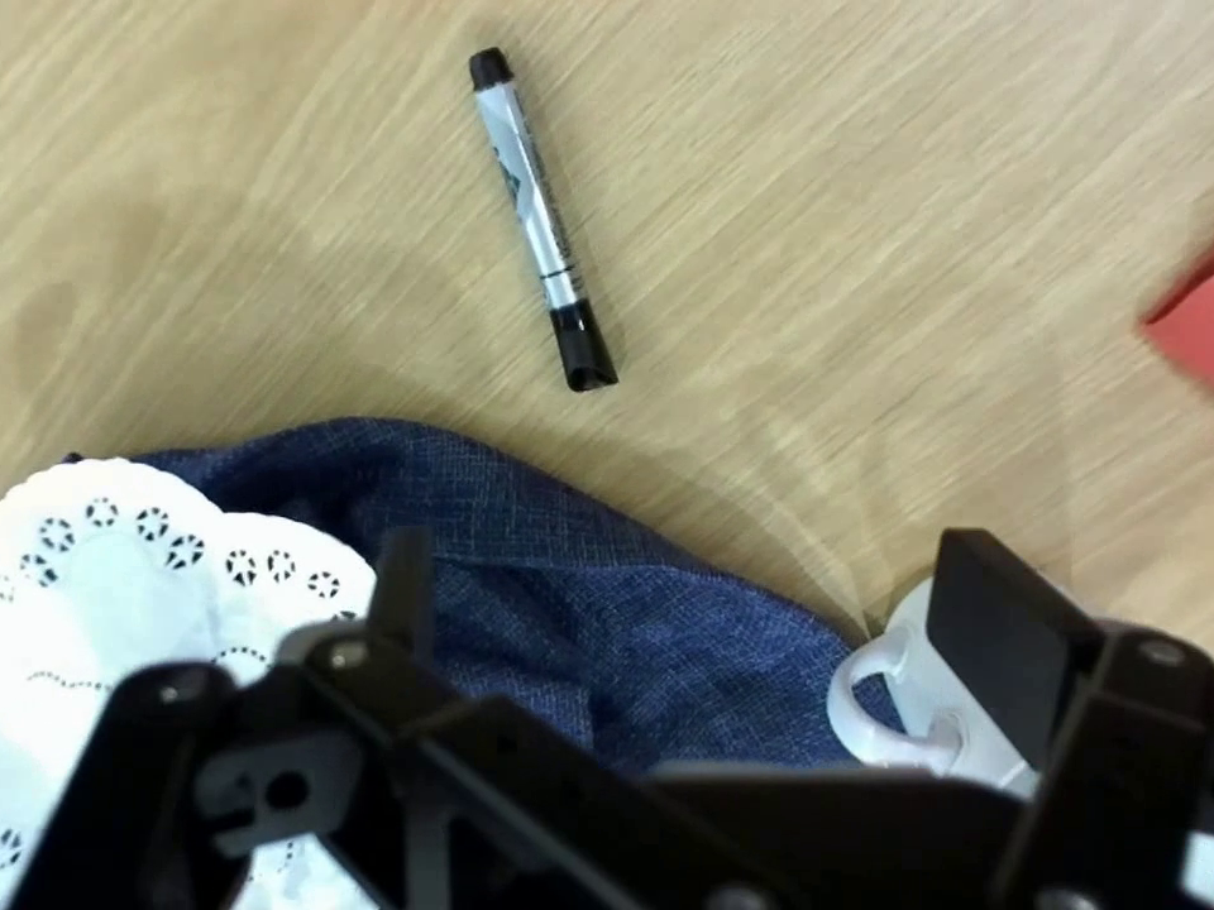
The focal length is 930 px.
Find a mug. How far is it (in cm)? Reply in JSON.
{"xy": [955, 743], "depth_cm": 31.6}
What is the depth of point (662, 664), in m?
0.427
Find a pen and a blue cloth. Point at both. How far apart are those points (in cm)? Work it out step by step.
Pen: pixel (589, 370), depth ≈ 37.5 cm
Blue cloth: pixel (663, 659), depth ≈ 42.7 cm
Gap across the image ≈ 13.3 cm
Depth gap = 42.7 - 37.5 = 5.2 cm
Total distance = sqrt(gap across the image^2 + depth gap^2) = sqrt(13.3^2 + 5.2^2) = 14.3 cm
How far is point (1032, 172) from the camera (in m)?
0.350
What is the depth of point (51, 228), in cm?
38.2
